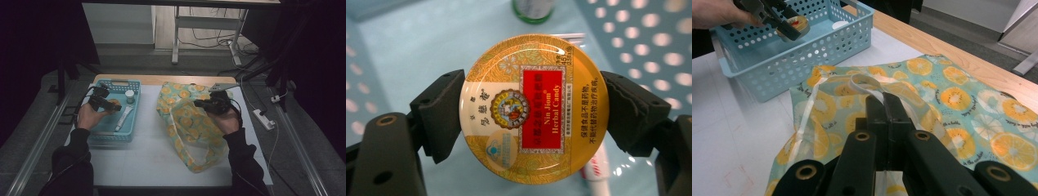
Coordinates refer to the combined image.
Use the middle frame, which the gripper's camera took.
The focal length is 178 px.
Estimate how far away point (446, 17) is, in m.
0.160
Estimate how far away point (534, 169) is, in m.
0.075
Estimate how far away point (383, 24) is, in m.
0.154
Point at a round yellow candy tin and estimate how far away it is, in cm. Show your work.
Location: (534, 108)
Endpoints: (534, 34), (534, 184)
Size in the image = 184 - 34 = 150 px
True size ≈ 6.3 cm
Depth = focal length × true size / size in the image = 178 × 6.3 / 150 = 7.5 cm
